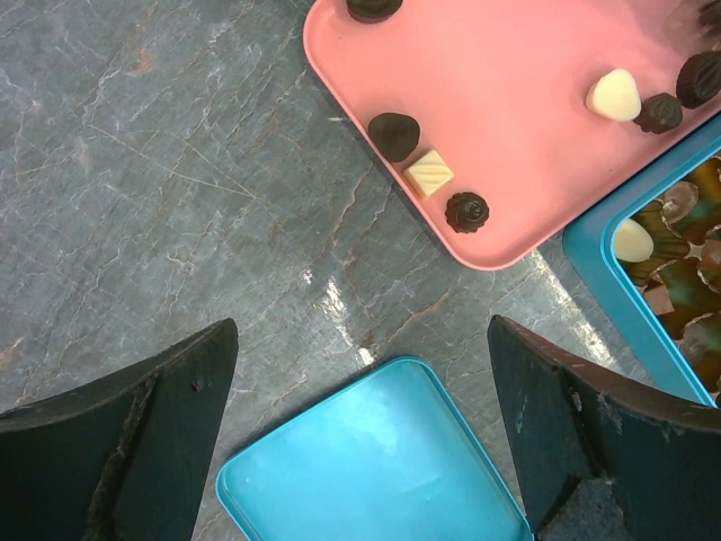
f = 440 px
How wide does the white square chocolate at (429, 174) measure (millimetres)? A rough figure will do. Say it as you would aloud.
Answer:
twenty-five millimetres
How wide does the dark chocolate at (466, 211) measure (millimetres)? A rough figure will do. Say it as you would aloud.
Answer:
twenty-nine millimetres
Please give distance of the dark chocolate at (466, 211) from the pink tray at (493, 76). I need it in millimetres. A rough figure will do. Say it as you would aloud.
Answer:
ninety-seven millimetres
